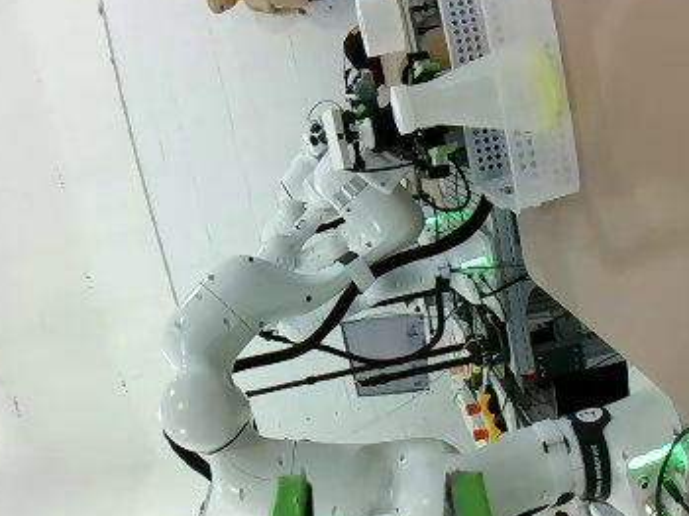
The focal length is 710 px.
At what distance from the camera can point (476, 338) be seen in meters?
2.31

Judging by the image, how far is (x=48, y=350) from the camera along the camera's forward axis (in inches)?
181.71

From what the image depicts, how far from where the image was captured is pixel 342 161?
88.8 centimetres

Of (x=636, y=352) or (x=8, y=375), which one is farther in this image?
(x=8, y=375)

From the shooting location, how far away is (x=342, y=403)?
382.2 cm

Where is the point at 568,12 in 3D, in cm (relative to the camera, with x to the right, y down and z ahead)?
(21.6, -24.3, 64.3)

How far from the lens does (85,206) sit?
4461mm

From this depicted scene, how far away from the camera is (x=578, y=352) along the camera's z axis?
2.08 metres

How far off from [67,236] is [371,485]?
4068 millimetres

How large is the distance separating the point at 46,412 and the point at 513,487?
459.2 cm

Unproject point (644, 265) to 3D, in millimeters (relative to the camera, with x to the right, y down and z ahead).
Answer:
(269, 3, 598)

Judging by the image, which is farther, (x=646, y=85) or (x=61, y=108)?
(x=61, y=108)

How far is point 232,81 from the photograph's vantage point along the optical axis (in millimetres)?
4481

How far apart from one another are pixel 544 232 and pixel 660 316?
34.3 cm

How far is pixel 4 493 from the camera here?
14.606 ft

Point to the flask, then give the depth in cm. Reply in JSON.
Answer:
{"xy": [476, 91], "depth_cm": 78.6}

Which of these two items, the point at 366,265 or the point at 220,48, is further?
the point at 220,48

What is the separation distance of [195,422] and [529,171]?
502mm
